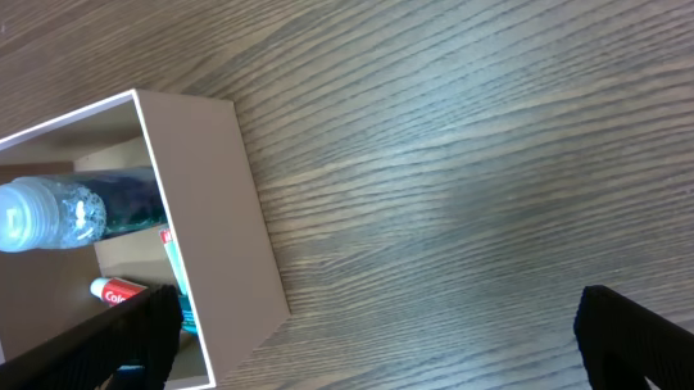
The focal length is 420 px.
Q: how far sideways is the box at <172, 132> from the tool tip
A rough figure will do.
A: 13 centimetres to the left
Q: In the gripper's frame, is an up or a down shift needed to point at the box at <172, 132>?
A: down
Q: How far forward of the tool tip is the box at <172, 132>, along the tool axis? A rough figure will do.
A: 18 centimetres
